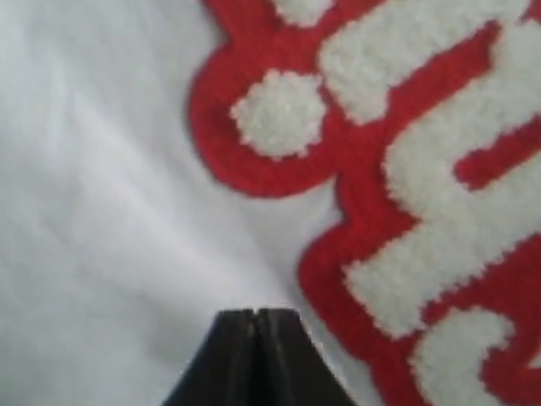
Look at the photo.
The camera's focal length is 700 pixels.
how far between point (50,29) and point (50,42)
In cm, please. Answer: roughly 0.3 cm
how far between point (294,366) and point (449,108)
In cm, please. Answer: roughly 8.9 cm
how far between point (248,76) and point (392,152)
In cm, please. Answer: roughly 3.9 cm
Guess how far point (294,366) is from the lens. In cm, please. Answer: roughly 9.5 cm
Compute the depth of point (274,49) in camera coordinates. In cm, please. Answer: roughly 15.3 cm
